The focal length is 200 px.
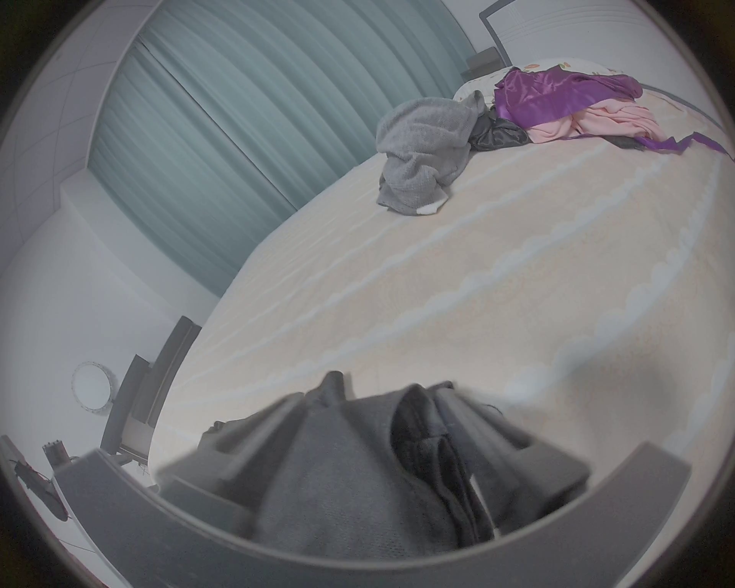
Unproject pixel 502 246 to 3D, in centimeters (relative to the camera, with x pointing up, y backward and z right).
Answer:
(3.8, -13.4, 10.6)

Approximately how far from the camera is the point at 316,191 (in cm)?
134.5

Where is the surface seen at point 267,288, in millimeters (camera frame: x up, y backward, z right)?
(13, -423, -225)

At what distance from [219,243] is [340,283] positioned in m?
2.024

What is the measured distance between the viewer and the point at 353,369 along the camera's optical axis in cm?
14.8

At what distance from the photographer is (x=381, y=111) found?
0.969 m

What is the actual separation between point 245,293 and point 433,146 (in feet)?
1.990

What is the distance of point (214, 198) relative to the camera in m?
1.311

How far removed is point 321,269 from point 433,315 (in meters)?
0.211

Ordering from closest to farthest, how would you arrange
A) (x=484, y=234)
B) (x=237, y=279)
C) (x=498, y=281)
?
(x=498, y=281) → (x=484, y=234) → (x=237, y=279)

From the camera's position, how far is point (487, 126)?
0.232 m

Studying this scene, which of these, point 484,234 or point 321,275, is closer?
point 484,234

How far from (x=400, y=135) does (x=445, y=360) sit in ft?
0.921

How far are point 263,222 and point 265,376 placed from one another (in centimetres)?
164.8

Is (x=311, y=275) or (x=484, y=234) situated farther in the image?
(x=311, y=275)

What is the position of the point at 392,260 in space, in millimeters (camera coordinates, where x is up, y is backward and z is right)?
(36, -206, 27)

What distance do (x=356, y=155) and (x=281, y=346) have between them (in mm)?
1369

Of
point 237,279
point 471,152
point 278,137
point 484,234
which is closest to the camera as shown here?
point 484,234

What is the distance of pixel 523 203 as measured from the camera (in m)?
0.145

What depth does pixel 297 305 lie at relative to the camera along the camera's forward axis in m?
0.274

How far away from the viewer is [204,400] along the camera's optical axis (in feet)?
0.930

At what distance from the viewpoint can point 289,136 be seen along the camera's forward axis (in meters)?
1.059
